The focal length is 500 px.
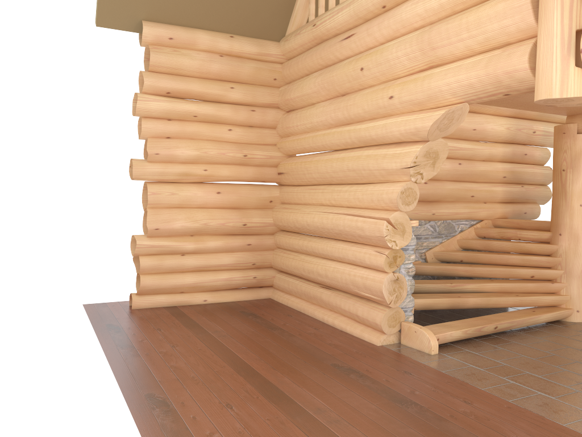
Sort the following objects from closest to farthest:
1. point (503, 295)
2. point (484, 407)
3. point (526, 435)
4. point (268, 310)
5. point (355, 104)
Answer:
1. point (526, 435)
2. point (484, 407)
3. point (355, 104)
4. point (503, 295)
5. point (268, 310)

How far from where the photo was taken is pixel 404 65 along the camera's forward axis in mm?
5735

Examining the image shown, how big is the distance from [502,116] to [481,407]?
5.74 m

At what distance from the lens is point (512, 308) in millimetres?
8296

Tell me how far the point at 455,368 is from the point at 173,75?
5.78 m

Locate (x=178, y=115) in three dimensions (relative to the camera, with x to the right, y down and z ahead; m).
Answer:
(-1.75, -1.59, 7.83)

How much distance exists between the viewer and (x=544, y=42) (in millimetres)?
4019

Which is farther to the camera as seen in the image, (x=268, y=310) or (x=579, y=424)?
(x=268, y=310)

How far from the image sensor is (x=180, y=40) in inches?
306

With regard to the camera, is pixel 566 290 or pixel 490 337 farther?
pixel 566 290

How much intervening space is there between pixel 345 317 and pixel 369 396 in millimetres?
2331

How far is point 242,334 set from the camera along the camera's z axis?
21.2ft

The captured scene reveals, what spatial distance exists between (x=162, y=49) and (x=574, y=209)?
6.61m

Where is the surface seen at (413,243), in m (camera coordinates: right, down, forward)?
(1.52, 0.31, 6.26)

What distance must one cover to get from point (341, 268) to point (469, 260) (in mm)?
2371

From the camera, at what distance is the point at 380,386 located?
4776mm

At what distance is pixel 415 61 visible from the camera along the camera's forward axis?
5.57 m

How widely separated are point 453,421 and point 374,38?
4.49m

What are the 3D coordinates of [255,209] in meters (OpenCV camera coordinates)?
(-0.61, -0.15, 8.65)

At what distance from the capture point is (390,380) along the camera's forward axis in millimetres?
4927

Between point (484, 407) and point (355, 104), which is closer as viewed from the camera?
point (484, 407)

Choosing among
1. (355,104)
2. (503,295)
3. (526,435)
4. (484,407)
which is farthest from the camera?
(503,295)

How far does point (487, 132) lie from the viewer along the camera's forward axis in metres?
8.27
